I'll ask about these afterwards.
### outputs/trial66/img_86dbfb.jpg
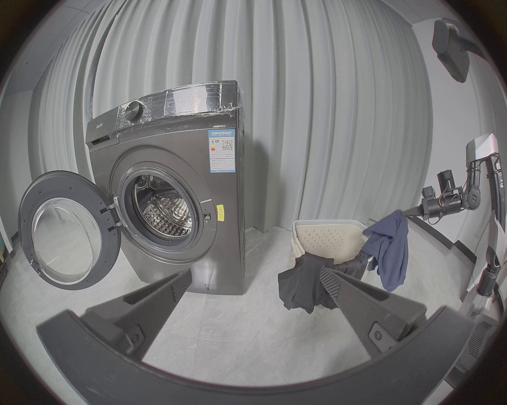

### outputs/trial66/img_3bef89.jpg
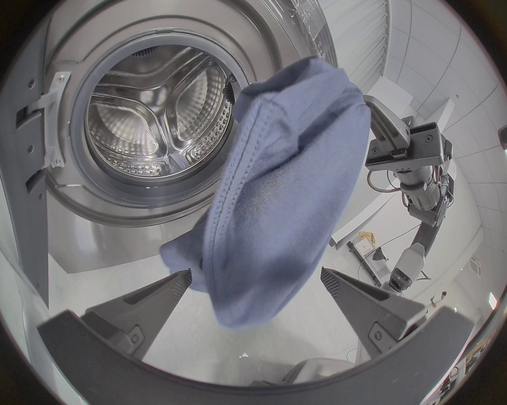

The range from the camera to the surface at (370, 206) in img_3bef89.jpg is 132.7 centimetres.
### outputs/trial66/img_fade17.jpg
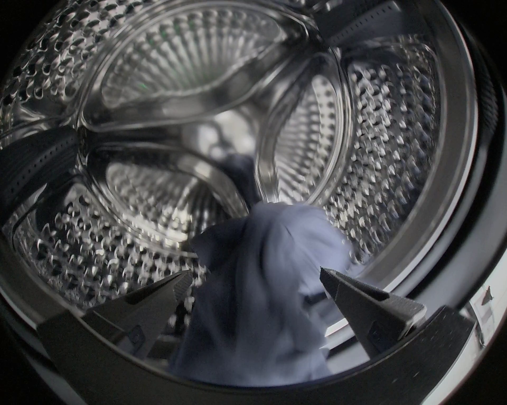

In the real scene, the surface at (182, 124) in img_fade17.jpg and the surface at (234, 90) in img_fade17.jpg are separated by 8.2 centimetres, point to point.
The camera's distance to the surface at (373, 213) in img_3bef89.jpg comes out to 133.1 centimetres.
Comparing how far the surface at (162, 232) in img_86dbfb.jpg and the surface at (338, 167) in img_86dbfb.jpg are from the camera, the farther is the surface at (338, 167) in img_86dbfb.jpg.
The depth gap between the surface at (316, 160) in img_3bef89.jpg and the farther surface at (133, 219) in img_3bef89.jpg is 17.1 centimetres.
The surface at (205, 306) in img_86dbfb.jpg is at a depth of 53.2 centimetres.
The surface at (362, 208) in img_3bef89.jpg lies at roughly 142.7 centimetres from the camera.
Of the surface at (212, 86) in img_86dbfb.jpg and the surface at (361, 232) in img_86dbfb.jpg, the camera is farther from the surface at (361, 232) in img_86dbfb.jpg.
